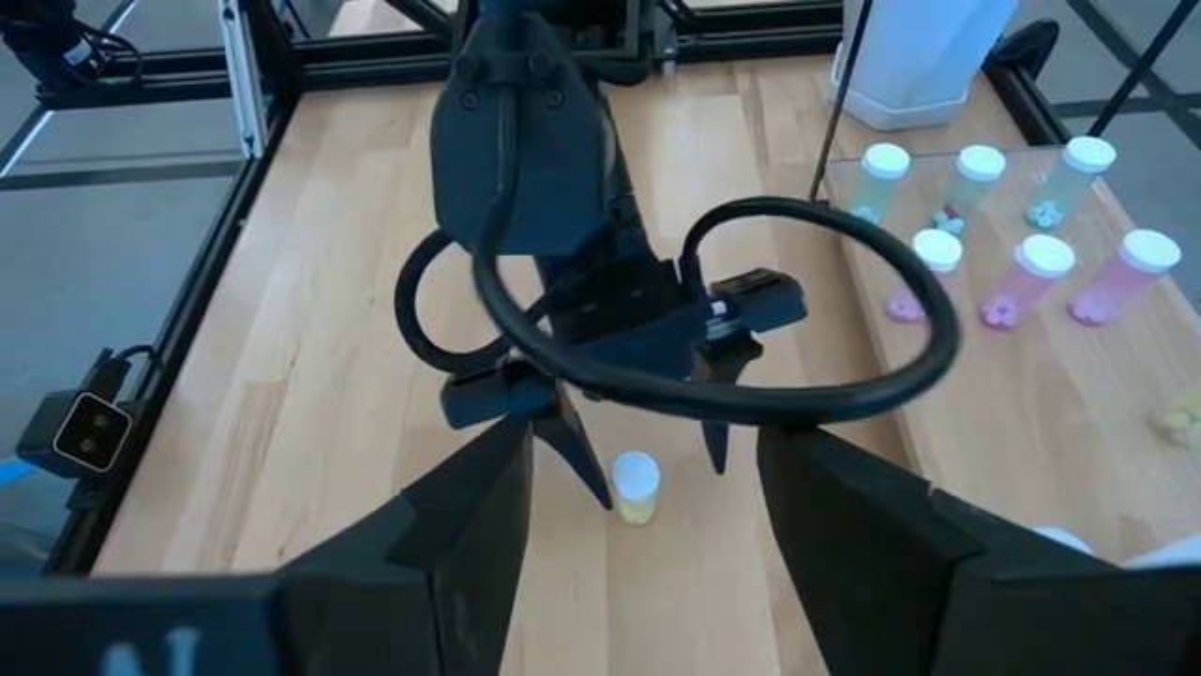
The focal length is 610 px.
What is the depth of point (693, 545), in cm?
36.4
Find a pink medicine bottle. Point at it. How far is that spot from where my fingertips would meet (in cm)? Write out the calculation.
Where the fingertips would meet: pixel (657, 432), depth ≈ 10.9 cm
Pink medicine bottle: pixel (1145, 260), depth ≈ 32.8 cm
Forward = object depth − fingertip depth = 32.8 − 10.9 = 21.9 cm
Right of the fingertips ≈ 28.8 cm
Down from the fingertips ≈ -5.5 cm
Straight-line distance = √(forward² + right² + down²) = √(21.9² + 28.8² + (-5.5)²) = 36.6 cm
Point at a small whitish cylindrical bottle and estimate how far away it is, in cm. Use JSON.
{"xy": [1091, 156], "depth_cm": 37.6}
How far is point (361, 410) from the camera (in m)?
0.437
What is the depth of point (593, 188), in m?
0.197
